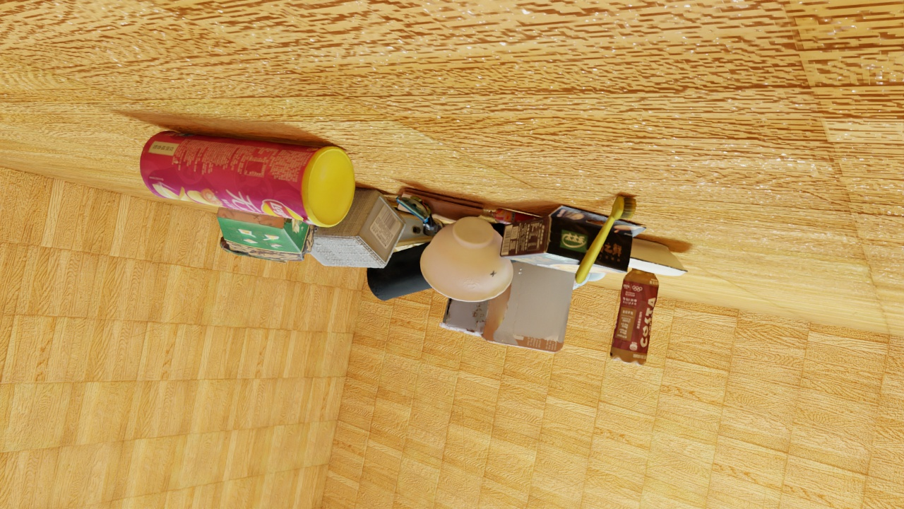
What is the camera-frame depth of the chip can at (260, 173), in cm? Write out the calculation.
Edges: (140, 168), (355, 189)
True size across the line of sight ≈ 20.6 cm
Size in the image = √((355 − 140)² + (189 − 168)²) = 216 px
Focal length ≈ 650 px
Distance from the camera = focal length × true size / size in the image = 650 × 20.6 / 216 = 62.0 cm
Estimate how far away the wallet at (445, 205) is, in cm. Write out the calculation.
Edges: (398, 194), (483, 212)
True size across the line of sight ≈ 11.0 cm
Size in the image = √((483 − 398)² + (212 − 194)²) = 87 px
Distance from the camera = focal length × true size / size in the image = 650 × 11.0 / 87 = 82.2 cm
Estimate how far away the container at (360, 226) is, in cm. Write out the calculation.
Edges: (315, 228), (403, 228)
True size across the line of sight ≈ 11.8 cm
Size in the image = 403 − 315 = 88 px
Distance from the camera = focal length × true size / size in the image = 650 × 11.8 / 88 = 87.2 cm
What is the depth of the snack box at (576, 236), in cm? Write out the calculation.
Edges: (504, 227), (631, 251)
True size across the line of sight ≈ 14.7 cm
Size in the image = √((631 − 504)² + (251 − 227)²) = 129 px
Distance from the camera = focal length × true size / size in the image = 650 × 14.7 / 129 = 74.1 cm
